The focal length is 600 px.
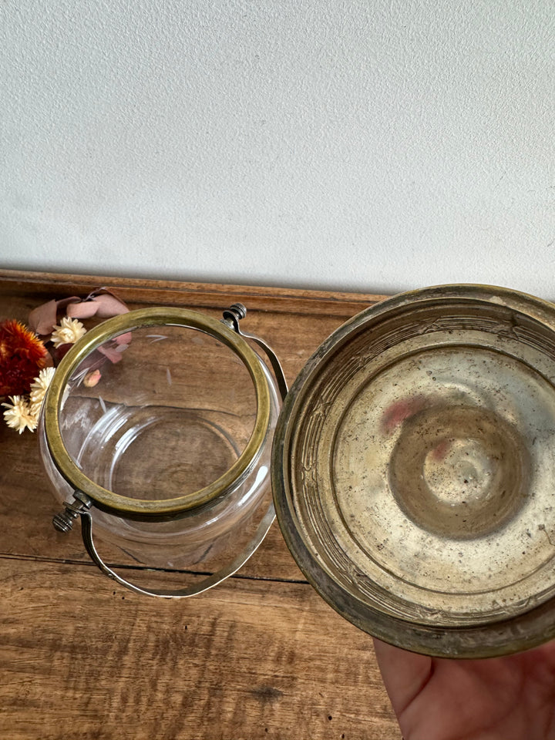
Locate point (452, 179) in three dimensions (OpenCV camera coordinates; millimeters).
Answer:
(121, -131, 411)

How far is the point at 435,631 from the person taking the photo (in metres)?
0.27

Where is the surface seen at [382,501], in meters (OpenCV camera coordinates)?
(0.06, 0.08, 0.34)

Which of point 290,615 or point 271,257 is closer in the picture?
point 290,615

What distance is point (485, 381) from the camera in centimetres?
34

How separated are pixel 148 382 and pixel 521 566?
0.99 ft

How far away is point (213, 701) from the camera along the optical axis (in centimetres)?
41

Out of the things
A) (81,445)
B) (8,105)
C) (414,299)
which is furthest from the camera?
(81,445)

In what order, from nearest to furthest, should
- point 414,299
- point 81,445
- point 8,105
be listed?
1. point 414,299
2. point 8,105
3. point 81,445

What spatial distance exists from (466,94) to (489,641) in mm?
297

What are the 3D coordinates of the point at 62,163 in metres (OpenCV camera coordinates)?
(-0.15, -0.15, 0.42)

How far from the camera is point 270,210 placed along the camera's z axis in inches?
17.8

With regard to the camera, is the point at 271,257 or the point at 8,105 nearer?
the point at 8,105

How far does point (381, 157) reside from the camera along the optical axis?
1.30 feet

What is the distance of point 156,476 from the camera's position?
0.46 meters

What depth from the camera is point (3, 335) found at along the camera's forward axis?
0.46 m

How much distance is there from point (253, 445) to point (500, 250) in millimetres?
268

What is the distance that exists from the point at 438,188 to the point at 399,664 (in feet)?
1.05

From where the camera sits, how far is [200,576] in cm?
43

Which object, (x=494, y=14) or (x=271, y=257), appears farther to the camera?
(x=271, y=257)

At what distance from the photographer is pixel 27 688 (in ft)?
1.37

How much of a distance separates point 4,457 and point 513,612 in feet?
1.26

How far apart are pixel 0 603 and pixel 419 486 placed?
0.32 m
